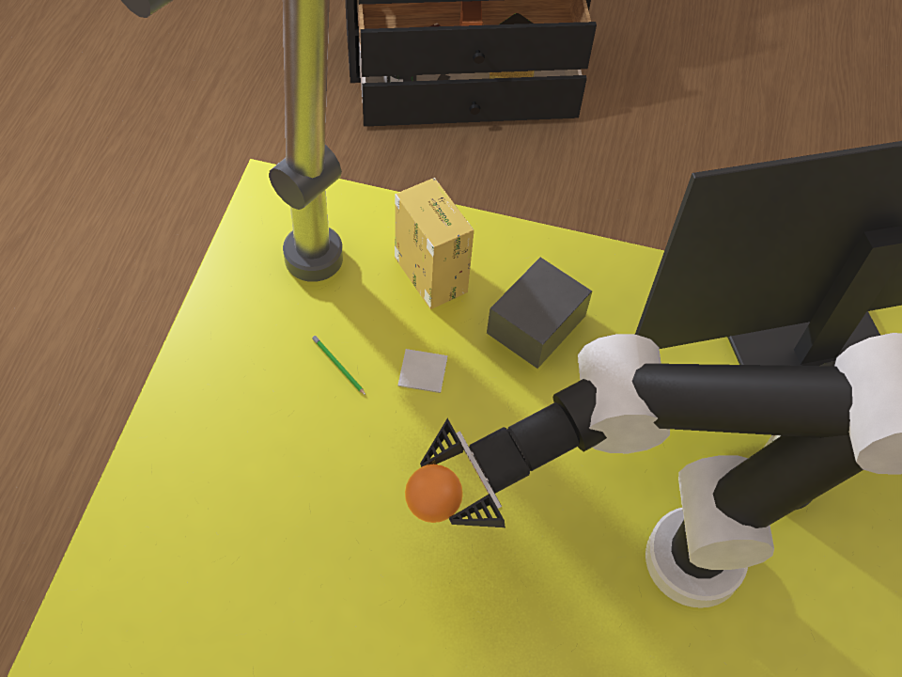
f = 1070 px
<question>Quick one: depth of the surface at (415,167), in m? A rough figure will do. Reply in plain English.</question>
<answer>It's roughly 2.6 metres from the lens.</answer>
<question>What is the depth value of the box @ (538,312), in m? A rough figure will do. Reply in plain English.</question>
<answer>1.5 metres, roughly.</answer>
<question>The surface at (120,464) from the pencil @ (338,364), distance, in m? A rough figure will do. Reply in plain English.</question>
<answer>About 0.3 metres apart.</answer>
<question>Tell me how far into the scene the surface at (717,501) sits, measured from the camera. Give it in m. A rough figure will do. Reply in plain English.</question>
<answer>It's 1.2 metres away.</answer>
